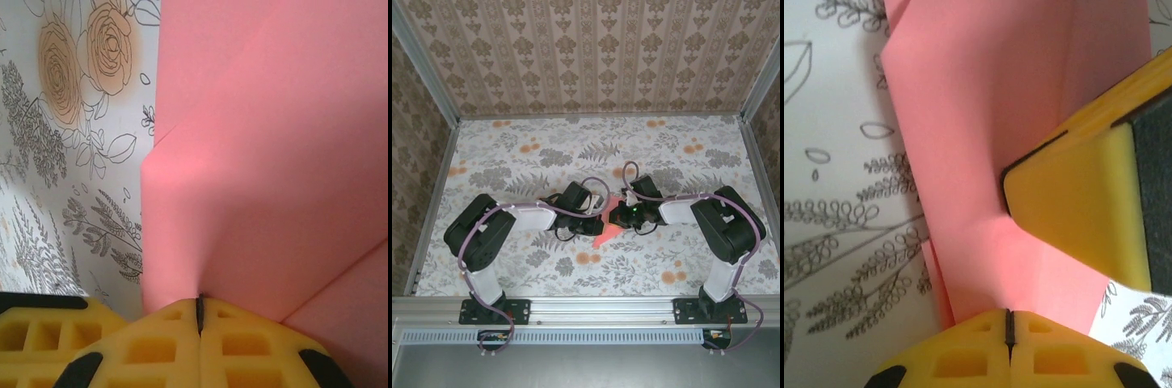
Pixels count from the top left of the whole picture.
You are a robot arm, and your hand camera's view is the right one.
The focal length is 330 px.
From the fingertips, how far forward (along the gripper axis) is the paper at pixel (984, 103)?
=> Approximately 2.0 centimeters
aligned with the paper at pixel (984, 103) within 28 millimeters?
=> No
